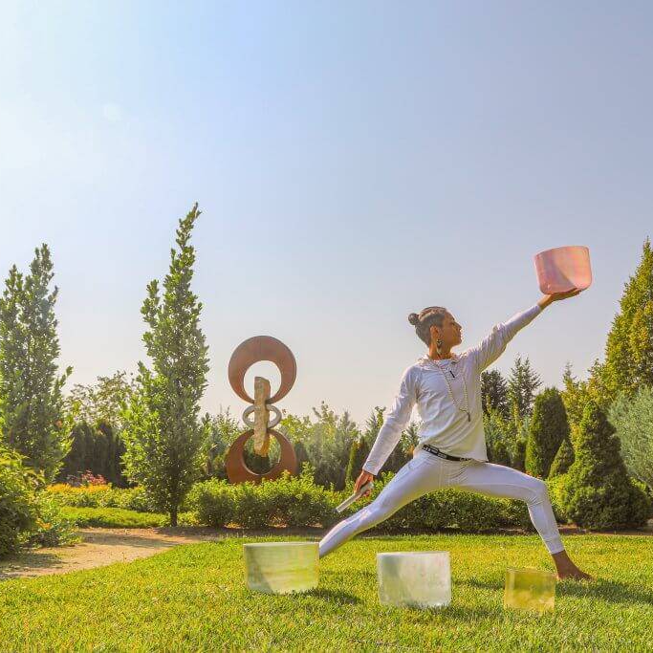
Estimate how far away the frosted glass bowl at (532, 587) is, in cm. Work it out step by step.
Opposite edges: (504, 590), (555, 590)
Real size ≈ 29.1 cm
Size in the image = 555 - 504 = 51 px
Focal length ≈ 730 px
Distance = focal length * real size / size in the image = 730 * 29.1 / 51 = 416.5 cm
